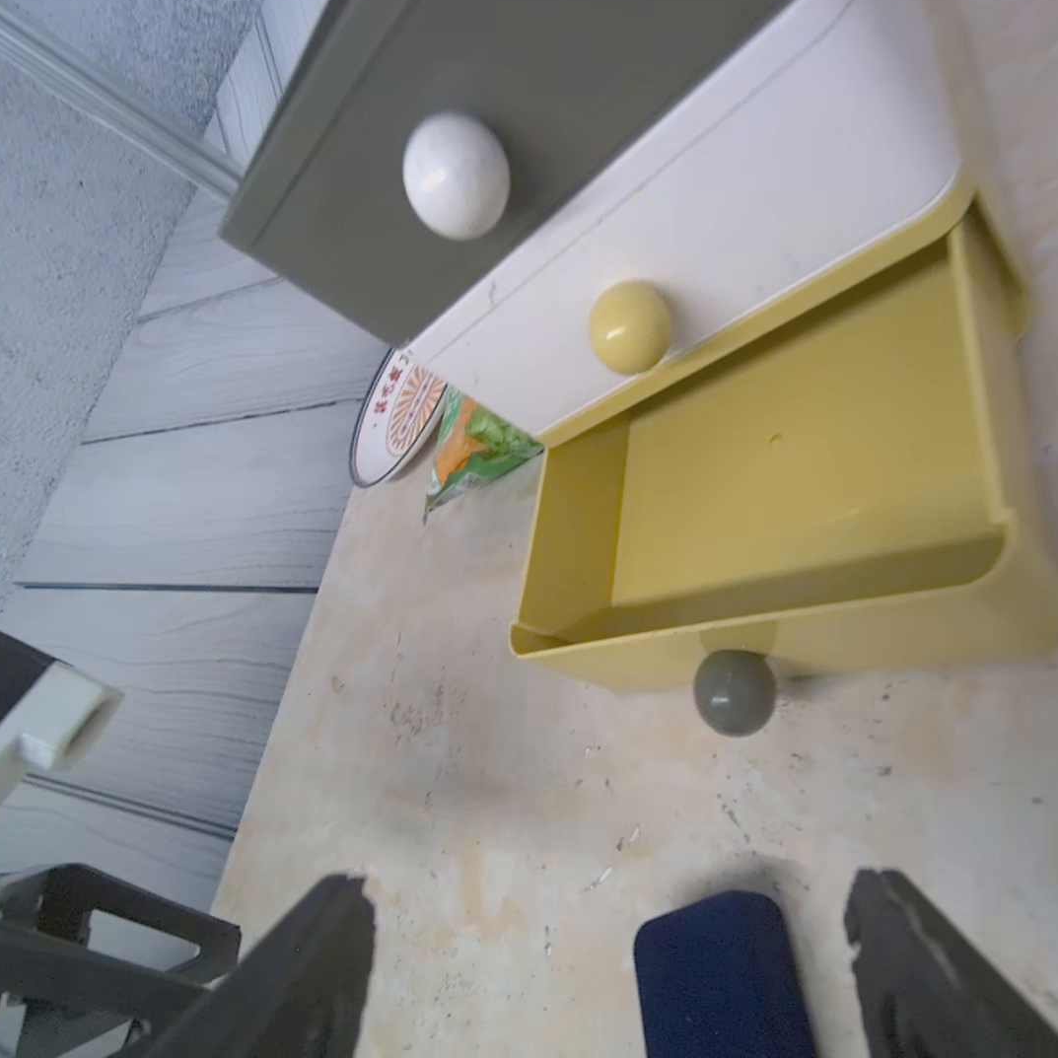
Question: Poking the pulled-out yellow plastic drawer at (x=796, y=513) so it moves away from the image's vertical centre line: left or right side?
Answer: left

Question: Would tapping the grey knob from the right move it closer to the middle of the image?
Answer: yes

Question: If only the right half of the picture were blacked out, would the grey knob be mostly blacked out too?
Answer: yes

